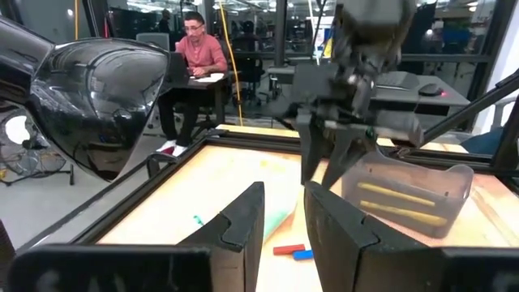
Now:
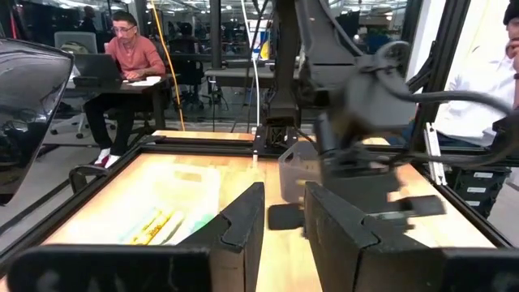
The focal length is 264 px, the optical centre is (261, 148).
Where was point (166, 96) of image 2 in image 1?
[227, 93]
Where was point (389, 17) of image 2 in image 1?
[473, 8]
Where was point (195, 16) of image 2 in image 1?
[257, 15]
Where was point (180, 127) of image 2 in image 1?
[238, 123]
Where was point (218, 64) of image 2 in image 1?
[280, 61]
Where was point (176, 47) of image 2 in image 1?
[237, 45]
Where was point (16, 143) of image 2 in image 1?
[121, 128]
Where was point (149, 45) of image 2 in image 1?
[215, 43]
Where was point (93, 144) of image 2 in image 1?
[161, 134]
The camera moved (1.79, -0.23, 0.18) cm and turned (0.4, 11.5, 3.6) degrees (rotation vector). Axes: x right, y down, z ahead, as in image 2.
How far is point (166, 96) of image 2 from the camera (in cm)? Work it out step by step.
In image 1: (227, 93)
Lens distortion: small
Corrected for the turn = (227, 93) rotated by (-0.4, -11.5, -3.6) degrees = (167, 96)
Parallax in x = 167 − 166 = 1 px, too small to triangulate
Depth ≈ 227.5 cm
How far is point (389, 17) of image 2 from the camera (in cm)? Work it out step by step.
In image 1: (473, 8)
Lens distortion: small
Corrected for the turn = (473, 8) rotated by (-0.4, -11.5, -3.6) degrees = (389, 17)
Parallax in x = 389 − 389 = 0 px, too small to triangulate
Depth ≈ 324.4 cm
